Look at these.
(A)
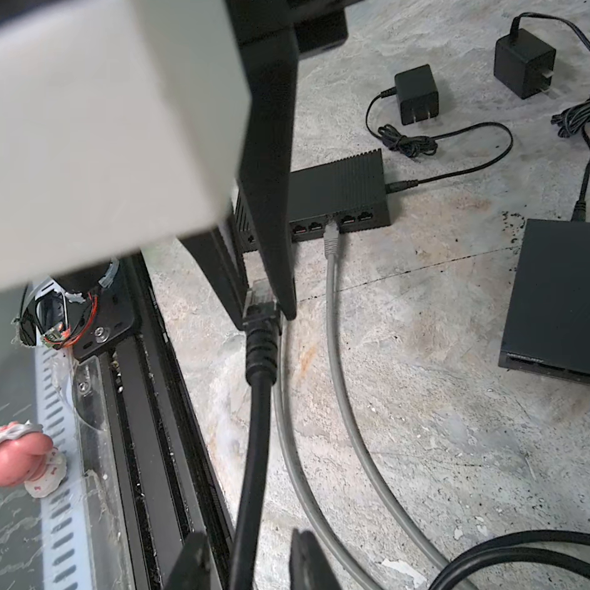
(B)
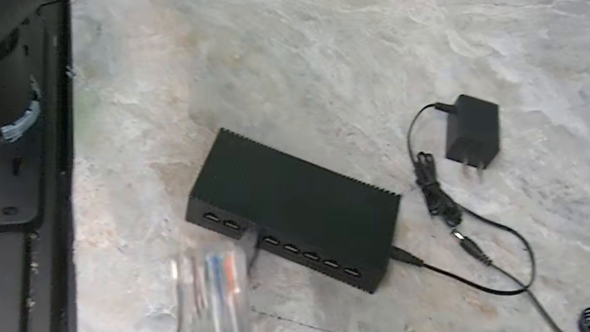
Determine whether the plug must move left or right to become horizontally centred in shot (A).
Left
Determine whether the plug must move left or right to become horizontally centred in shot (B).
Left
